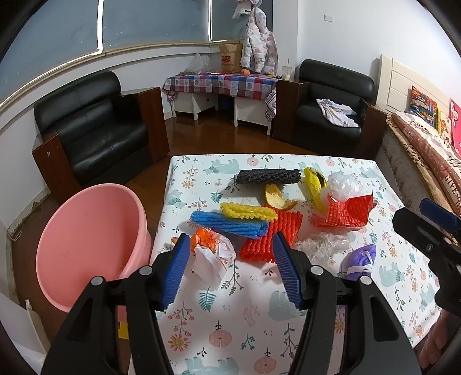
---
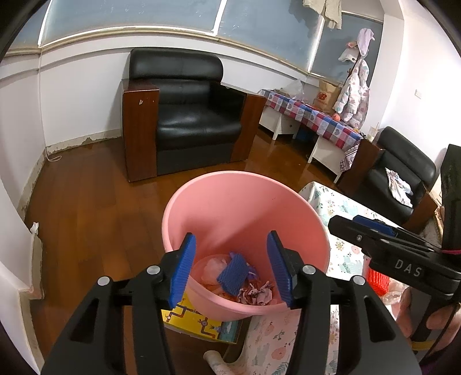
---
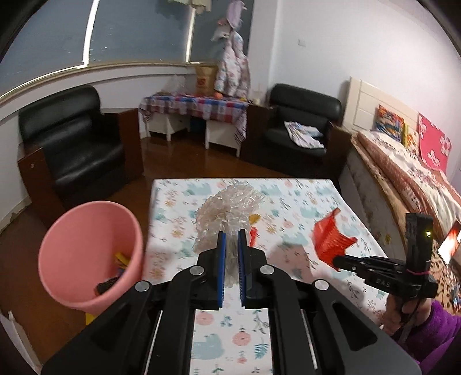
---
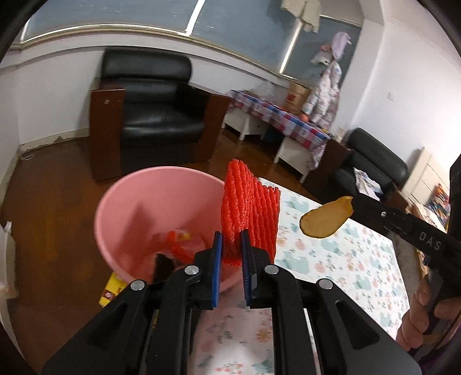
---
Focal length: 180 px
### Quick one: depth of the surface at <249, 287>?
Approximately 7.2 centimetres

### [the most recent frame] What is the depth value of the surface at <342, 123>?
Approximately 164.4 centimetres

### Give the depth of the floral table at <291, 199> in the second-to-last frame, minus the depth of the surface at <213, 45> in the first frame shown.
-144.8 centimetres

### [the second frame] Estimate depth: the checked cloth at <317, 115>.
Approximately 144.2 centimetres

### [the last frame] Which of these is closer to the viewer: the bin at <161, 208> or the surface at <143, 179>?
The surface at <143, 179>

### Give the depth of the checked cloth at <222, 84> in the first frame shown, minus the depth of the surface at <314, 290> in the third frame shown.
137.7 centimetres

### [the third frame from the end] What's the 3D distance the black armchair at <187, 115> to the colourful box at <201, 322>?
Approximately 106.3 centimetres

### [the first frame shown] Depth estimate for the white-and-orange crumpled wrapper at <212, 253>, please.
Approximately 16.9 centimetres

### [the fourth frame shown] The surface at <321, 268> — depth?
Approximately 27.2 centimetres

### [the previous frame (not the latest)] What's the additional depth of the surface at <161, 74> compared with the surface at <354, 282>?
Approximately 154.6 centimetres

